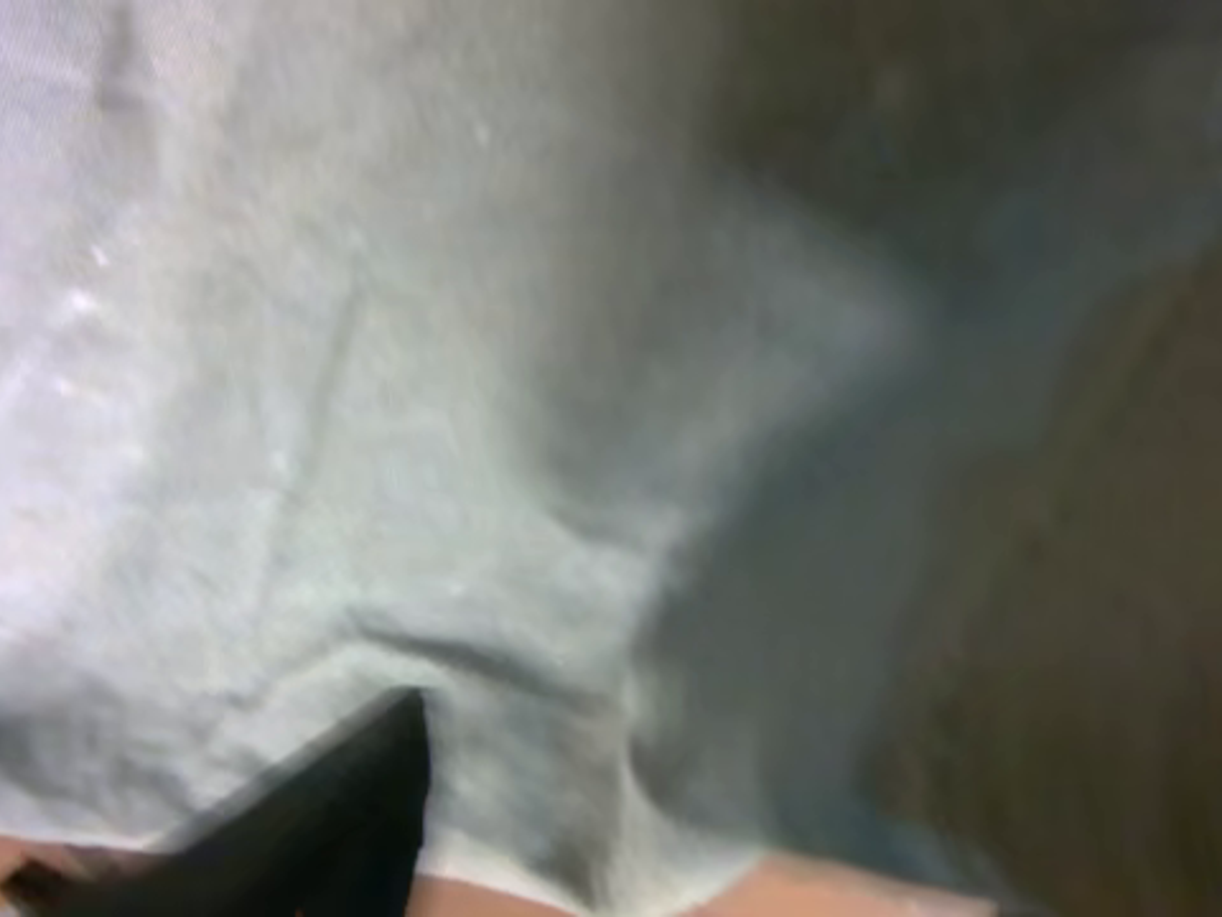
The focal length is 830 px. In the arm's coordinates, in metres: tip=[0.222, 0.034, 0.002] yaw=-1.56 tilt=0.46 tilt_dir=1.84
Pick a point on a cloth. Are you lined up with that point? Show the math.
Cloth: at (484, 327)
Spot straight below the gripper: (778, 633)
Gap right in the picture ~ -0.042 m
Gap up in the picture ~ 0.038 m
Picture right, in the arm's axes = (cos(yaw), sin(yaw)) = (cos(-1.56), sin(-1.56)) = (0.011, -1.000)
Picture up, in the arm's axes = (-sin(yaw), cos(yaw)) = (1.000, 0.011)
Move = gap right * picture right + gap up * picture up = -0.042 * (0.011, -1.000) + 0.038 * (1.000, 0.011) = (0.038, 0.042) m
Target = tip + move = (0.222, 0.034) + (0.038, 0.042) = (0.260, 0.076) m
Distance to move = sqrt(0.038**2 + 0.042**2) = 0.057 m
Lined up (within 0.02 m)? 0.057 >= 0.02, so no
